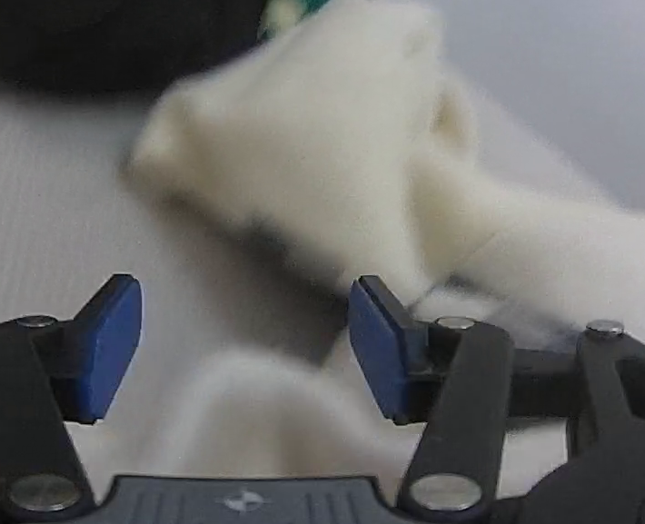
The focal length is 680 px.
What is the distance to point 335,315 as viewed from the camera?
0.36 metres

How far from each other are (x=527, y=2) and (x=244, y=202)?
1.54 metres

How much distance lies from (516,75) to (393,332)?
1.73 meters

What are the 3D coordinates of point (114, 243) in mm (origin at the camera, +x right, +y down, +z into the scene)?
(-97, -7, 310)

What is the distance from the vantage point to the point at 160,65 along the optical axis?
0.40m

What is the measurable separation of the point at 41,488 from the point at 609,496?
0.06 metres

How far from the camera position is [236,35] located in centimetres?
42.7

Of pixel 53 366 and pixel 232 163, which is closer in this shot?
pixel 53 366

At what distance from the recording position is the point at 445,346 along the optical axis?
10.8 centimetres

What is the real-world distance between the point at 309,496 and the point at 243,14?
40.2 centimetres

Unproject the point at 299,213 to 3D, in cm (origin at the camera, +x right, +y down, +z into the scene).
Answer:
(-1.1, -2.3, 32.0)

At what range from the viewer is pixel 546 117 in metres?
1.71

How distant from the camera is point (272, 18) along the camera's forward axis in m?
0.43

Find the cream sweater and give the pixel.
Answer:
[340, 126]

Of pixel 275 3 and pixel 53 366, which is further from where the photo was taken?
pixel 275 3

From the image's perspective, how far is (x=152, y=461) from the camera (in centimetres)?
23.4

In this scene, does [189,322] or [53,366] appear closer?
[53,366]

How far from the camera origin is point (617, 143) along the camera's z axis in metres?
1.68
